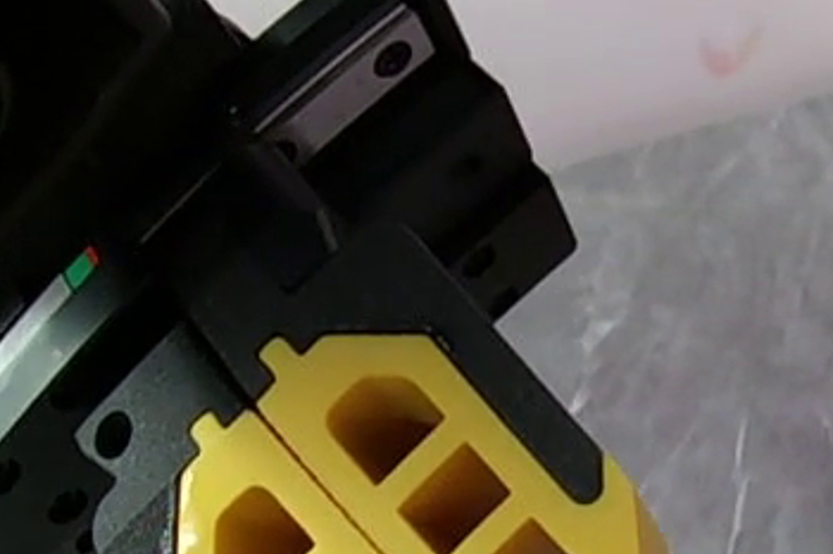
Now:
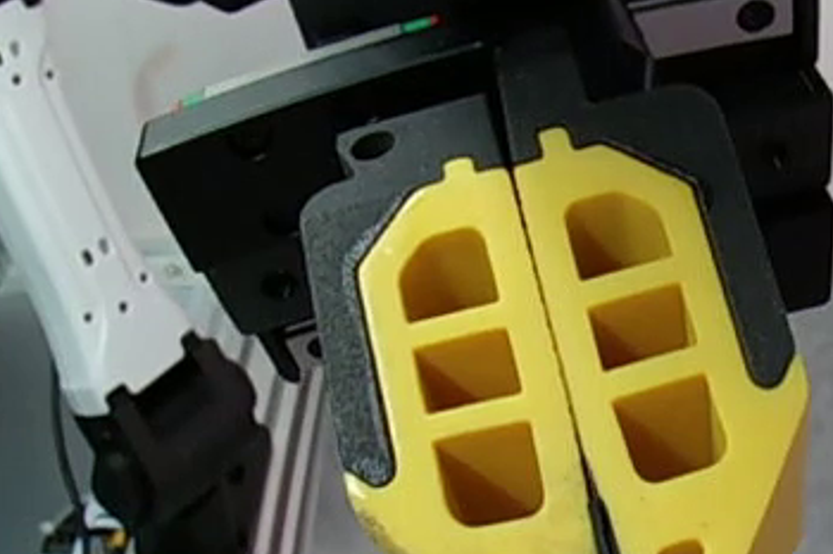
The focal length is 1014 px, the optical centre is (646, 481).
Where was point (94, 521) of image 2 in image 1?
out of view
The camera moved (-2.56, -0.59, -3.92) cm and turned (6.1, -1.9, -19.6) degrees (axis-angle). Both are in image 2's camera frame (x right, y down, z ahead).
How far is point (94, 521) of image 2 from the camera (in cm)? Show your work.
Match in image 1: out of view, so can't triangulate
Estimated depth ~ 53.3 cm
